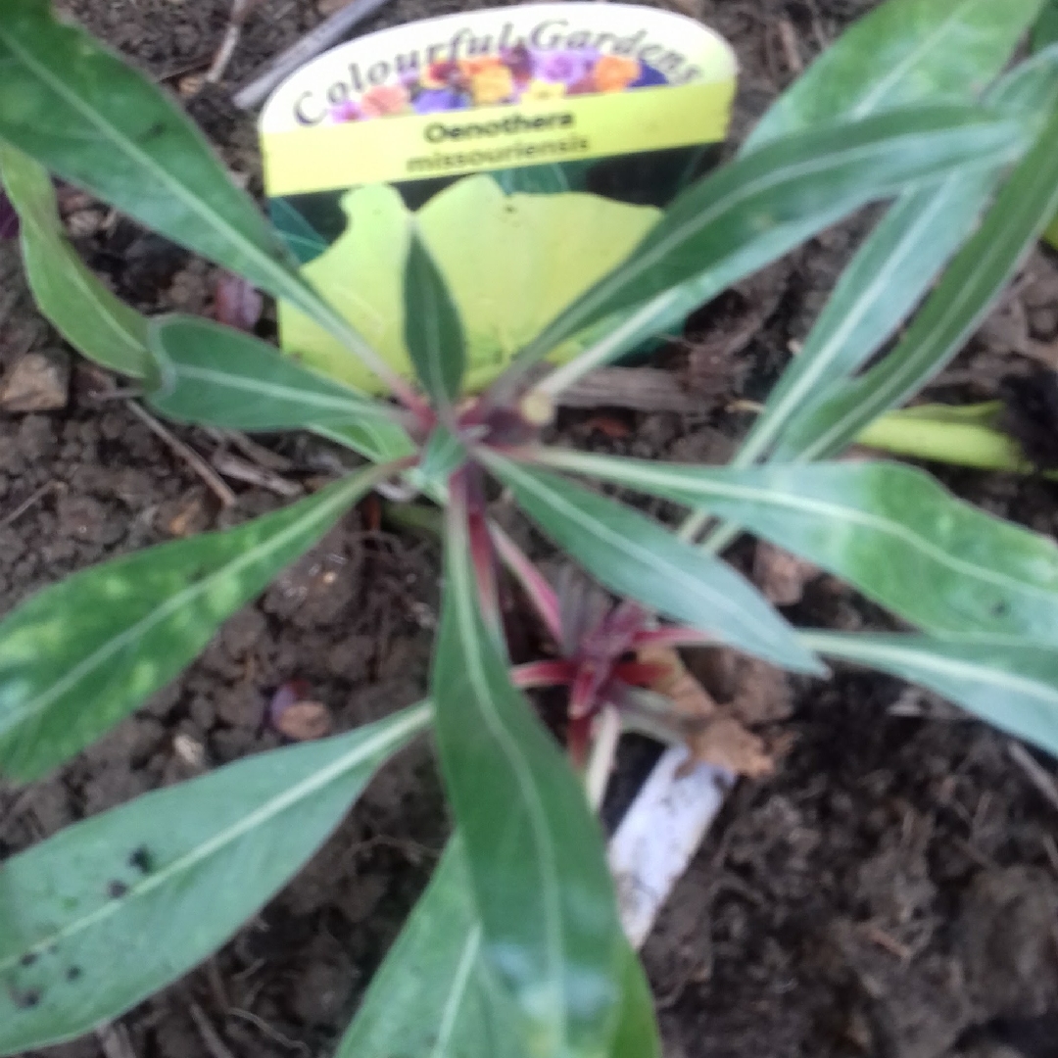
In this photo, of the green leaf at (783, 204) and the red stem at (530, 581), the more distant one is the red stem.
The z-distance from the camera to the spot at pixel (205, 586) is 21cm.
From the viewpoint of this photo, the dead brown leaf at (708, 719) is 24cm away.
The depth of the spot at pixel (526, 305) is 25cm.
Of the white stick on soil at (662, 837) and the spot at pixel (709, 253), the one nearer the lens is the spot at pixel (709, 253).
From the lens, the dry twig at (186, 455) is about 26cm away.
